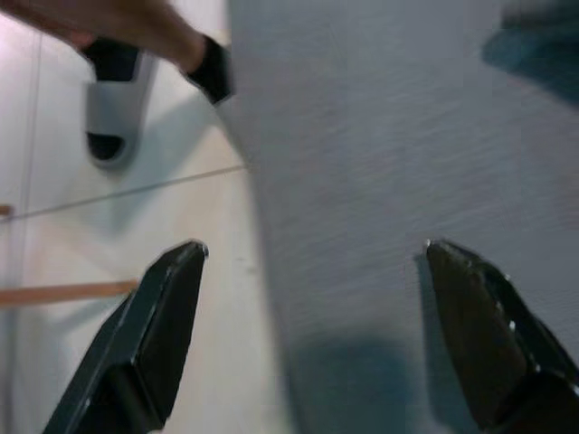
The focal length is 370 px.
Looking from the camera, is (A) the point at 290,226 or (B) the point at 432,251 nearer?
(B) the point at 432,251

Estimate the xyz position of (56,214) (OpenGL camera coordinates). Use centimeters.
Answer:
(-47.3, 0.5, -73.3)

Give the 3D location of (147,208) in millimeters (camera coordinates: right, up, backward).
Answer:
(-256, 16, -649)

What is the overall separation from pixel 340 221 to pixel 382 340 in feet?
0.134

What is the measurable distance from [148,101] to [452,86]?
677 millimetres

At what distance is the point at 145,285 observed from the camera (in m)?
0.082

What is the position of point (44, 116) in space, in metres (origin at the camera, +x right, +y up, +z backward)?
(-0.541, 0.222, -0.798)

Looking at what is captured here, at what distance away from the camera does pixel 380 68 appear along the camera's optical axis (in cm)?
13.9

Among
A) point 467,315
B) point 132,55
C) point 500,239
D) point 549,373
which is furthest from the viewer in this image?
point 132,55

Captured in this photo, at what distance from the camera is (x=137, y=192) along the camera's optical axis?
666mm

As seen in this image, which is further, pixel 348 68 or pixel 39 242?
pixel 39 242

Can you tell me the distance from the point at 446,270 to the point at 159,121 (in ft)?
2.229

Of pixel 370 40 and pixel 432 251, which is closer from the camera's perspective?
pixel 432 251

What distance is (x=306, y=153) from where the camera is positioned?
138 mm

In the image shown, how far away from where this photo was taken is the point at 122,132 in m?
0.653

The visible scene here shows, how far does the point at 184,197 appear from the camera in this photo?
62.6cm

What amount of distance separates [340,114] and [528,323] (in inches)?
3.68

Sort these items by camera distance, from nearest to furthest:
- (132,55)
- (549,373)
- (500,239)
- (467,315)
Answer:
(549,373) → (467,315) → (500,239) → (132,55)

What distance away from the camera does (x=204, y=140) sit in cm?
63.9

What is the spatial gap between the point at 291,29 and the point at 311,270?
104mm

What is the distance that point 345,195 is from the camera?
0.129 m

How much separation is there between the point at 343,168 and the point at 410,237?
1.32 inches

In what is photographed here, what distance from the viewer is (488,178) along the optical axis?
0.120m
